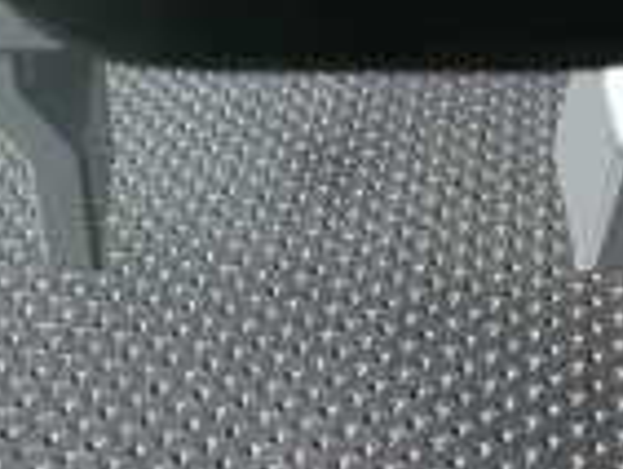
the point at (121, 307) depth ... 678mm
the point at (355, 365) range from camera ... 648mm
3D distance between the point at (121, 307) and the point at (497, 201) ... 220mm
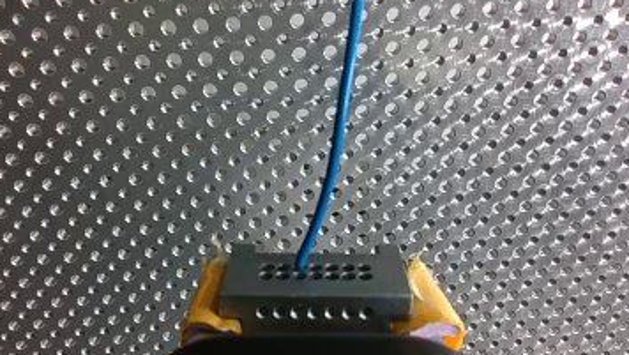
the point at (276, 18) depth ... 336mm
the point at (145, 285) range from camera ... 413mm
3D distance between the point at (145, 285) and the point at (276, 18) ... 227mm
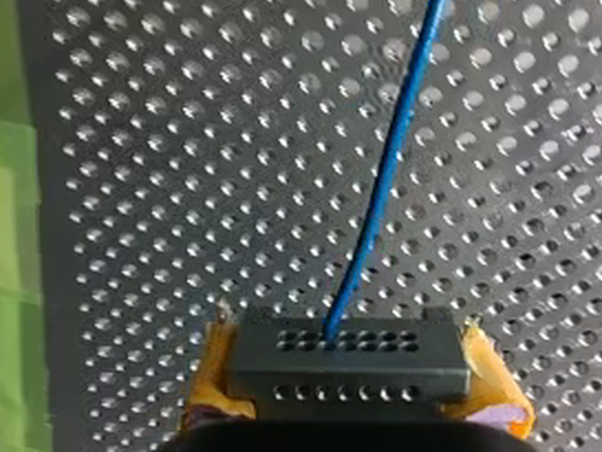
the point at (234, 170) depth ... 357mm
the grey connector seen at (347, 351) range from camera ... 117mm
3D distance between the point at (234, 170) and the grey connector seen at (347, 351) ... 249mm
